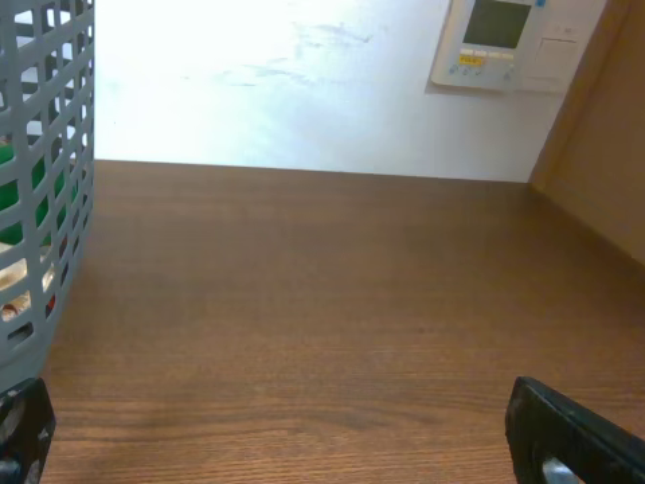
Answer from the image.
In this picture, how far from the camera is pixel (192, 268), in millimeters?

402 millimeters

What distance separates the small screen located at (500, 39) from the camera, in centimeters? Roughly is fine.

60 centimeters

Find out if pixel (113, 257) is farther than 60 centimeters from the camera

No

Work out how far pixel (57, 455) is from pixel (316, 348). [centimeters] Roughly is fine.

19 centimeters

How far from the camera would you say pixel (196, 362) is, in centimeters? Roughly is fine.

31 centimeters

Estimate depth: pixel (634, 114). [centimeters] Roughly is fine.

60 centimeters

